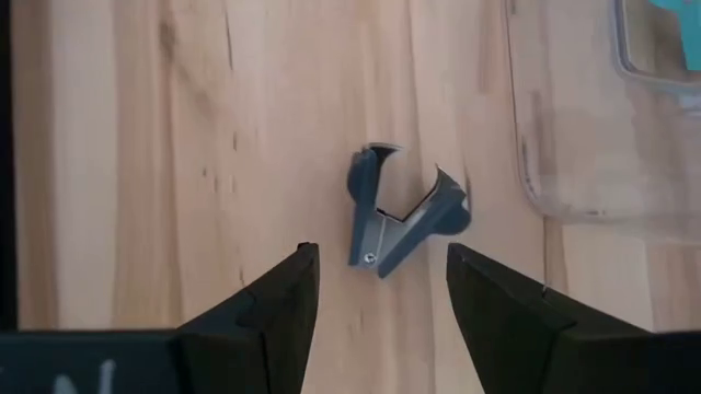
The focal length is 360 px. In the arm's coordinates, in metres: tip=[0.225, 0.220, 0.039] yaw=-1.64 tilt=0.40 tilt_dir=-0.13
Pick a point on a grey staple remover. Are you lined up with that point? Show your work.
Grey staple remover: pixel (397, 233)
Spot straight below the gripper: (375, 250)
Offset right in the picture ≈ 0.009 m
Offset up in the picture ≈ 0.008 m
Picture right, in the arm's axes = (cos(yaw), sin(yaw)) = (cos(-1.64), sin(-1.64)) = (-0.069, -0.998)
Picture up, in the arm's axes = (-sin(yaw), cos(yaw)) = (0.998, -0.069)
Move = offset right × picture right + offset up × picture up = 0.009 × (-0.069, -0.998) + 0.008 × (0.998, -0.069) = (0.007, -0.010) m
New position = tip + move = (0.225, 0.220) + (0.007, -0.010) = (0.232, 0.210) m
Distance to move = √(0.007² + (-0.010)²) = 0.012 m
Lined up (within 0.02 m)? 0.012 < 0.02, so yes
